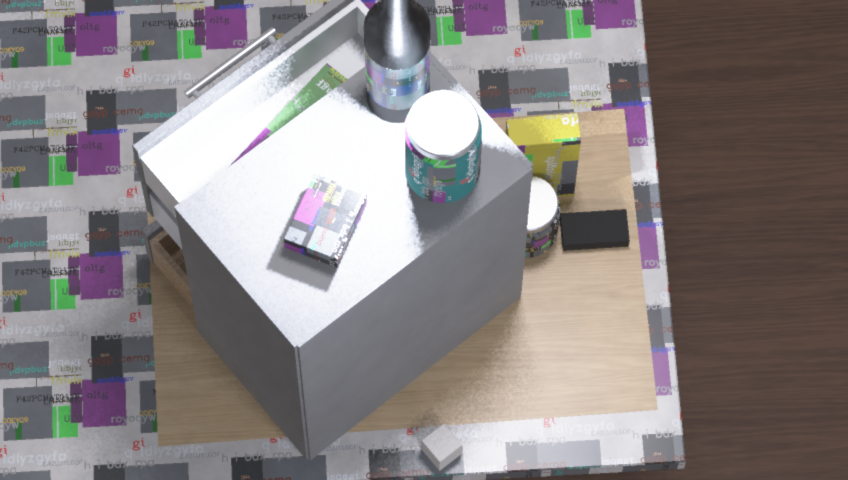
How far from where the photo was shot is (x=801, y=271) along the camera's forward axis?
15.899 feet

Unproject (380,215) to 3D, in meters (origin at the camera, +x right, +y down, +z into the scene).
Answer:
(-0.051, -0.029, 3.561)

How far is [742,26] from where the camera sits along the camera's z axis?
500.8 centimetres

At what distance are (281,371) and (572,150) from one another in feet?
1.673

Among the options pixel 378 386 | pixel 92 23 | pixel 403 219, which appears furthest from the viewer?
pixel 92 23

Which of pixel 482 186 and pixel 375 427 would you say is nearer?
pixel 482 186

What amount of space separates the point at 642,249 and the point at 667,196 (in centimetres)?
90.2

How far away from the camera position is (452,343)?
392.4cm

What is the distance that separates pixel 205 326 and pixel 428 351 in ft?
0.943

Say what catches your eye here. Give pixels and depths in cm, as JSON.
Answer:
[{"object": "box", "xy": [325, 220], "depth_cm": 352.7}, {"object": "cube", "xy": [441, 446], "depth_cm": 386.1}]

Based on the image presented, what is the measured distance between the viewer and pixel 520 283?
3925 mm

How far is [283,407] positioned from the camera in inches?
149.38

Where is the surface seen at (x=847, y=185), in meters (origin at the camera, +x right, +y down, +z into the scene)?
(0.684, -0.088, 4.902)

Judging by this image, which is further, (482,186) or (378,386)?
(378,386)

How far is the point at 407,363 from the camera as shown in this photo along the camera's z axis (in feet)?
12.644

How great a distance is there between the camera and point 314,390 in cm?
367.0

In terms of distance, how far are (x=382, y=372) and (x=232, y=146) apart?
350 mm

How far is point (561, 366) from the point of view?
3941 mm
